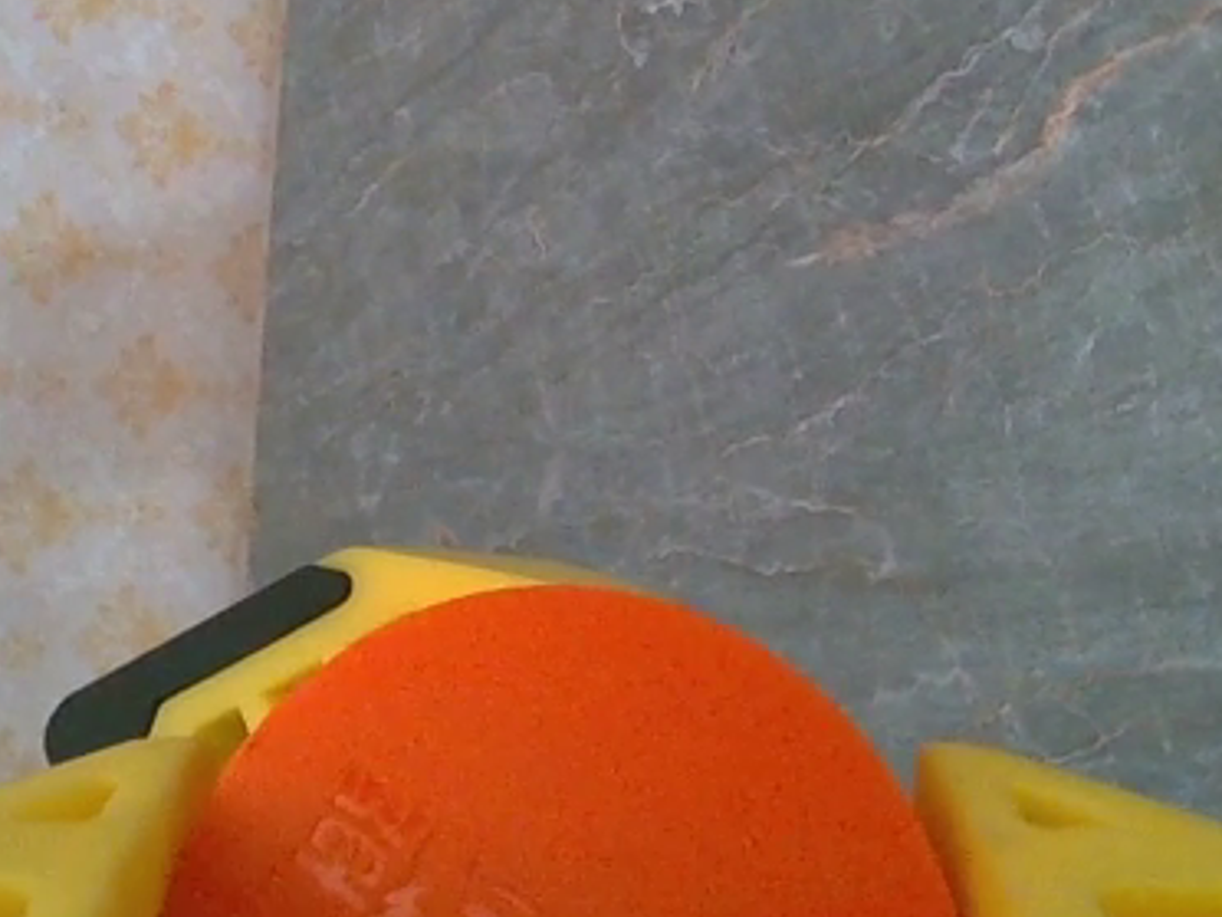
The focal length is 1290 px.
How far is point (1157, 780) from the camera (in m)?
0.33
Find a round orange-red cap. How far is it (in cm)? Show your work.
Pixel: (553, 859)
Opposite edges: (179, 856), (934, 856)
Size in pixels = 934 - 179 = 755 px
True size ≈ 4.6 cm
Depth = focal length · true size / size in pixels = 1290 · 4.6 / 755 = 7.9 cm
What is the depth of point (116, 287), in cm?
71.4
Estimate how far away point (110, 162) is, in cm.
71.1
